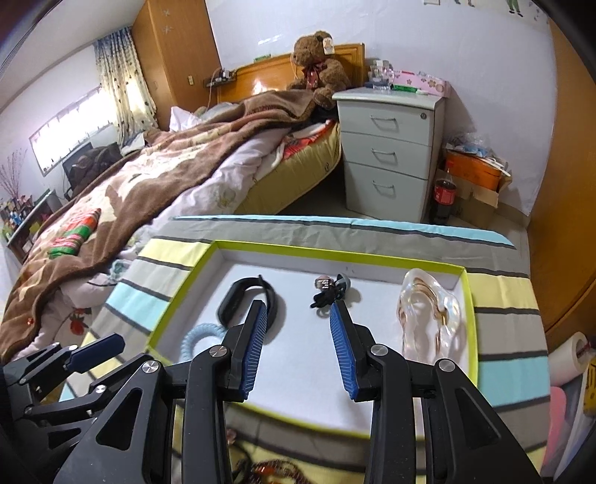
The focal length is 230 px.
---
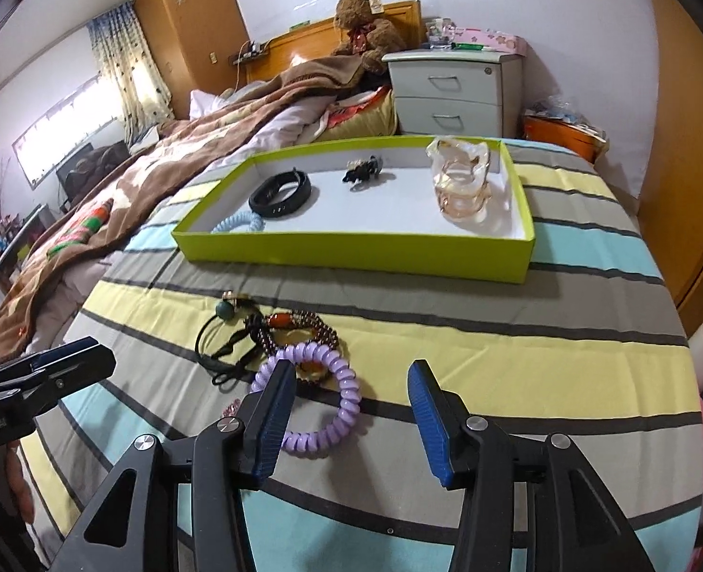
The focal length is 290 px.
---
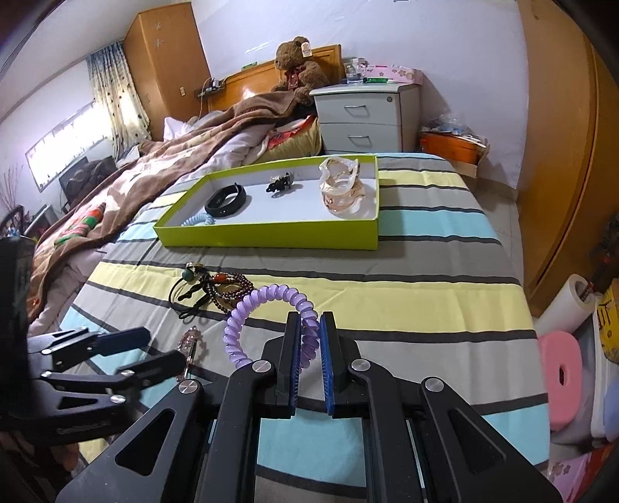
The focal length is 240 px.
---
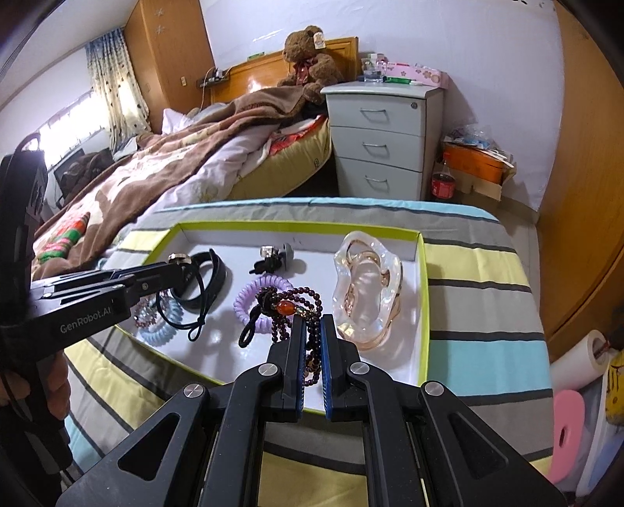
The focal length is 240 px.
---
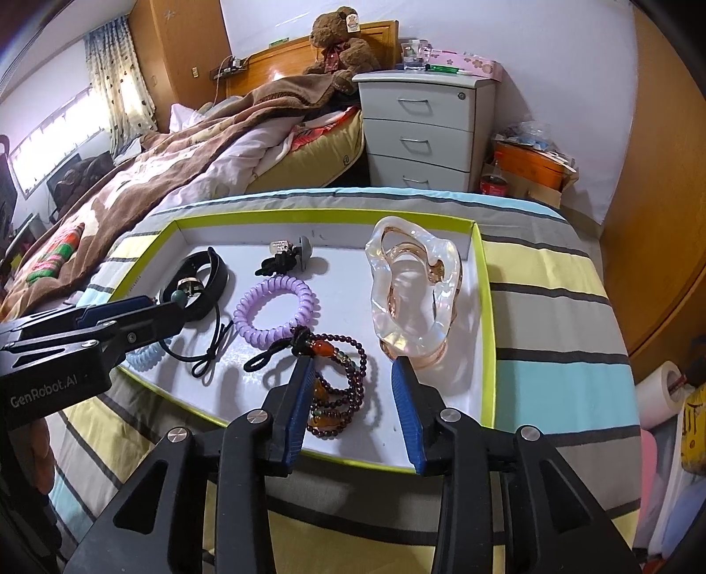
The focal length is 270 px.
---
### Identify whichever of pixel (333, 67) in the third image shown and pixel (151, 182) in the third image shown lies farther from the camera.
pixel (333, 67) in the third image shown

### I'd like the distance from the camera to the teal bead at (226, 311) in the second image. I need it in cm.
18.0 cm

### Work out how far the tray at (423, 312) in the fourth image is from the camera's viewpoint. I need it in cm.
14.5 cm

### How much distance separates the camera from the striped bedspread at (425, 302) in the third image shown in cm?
16.1 cm

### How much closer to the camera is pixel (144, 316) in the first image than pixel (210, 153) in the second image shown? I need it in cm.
52.4 cm

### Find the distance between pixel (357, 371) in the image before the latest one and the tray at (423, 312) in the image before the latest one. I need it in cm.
9.0 cm

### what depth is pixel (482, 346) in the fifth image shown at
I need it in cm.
11.9 cm

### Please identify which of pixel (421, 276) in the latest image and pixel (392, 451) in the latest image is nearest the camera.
pixel (392, 451) in the latest image

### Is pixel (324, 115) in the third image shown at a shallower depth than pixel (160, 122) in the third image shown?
yes

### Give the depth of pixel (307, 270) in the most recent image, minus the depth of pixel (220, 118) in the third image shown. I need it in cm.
-97.9 cm

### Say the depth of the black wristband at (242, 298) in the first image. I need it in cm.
23.5 cm

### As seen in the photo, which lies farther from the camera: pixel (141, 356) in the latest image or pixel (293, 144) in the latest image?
pixel (293, 144) in the latest image

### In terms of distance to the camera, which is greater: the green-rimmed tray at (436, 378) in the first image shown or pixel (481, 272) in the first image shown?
pixel (481, 272) in the first image shown

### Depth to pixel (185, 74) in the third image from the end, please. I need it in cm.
150.8 cm

